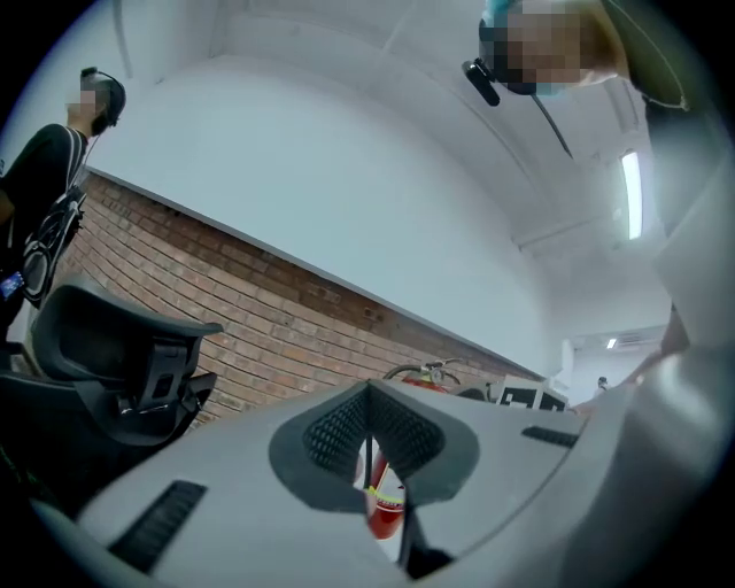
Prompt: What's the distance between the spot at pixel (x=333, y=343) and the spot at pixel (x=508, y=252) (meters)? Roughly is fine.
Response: 1.92 meters

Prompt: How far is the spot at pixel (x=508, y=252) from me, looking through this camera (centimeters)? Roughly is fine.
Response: 150 centimeters

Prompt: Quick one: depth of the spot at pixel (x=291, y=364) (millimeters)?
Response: 676 millimeters

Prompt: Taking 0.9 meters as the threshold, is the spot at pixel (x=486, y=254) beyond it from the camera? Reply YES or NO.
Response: YES

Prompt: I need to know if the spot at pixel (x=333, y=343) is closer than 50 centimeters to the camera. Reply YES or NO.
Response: NO

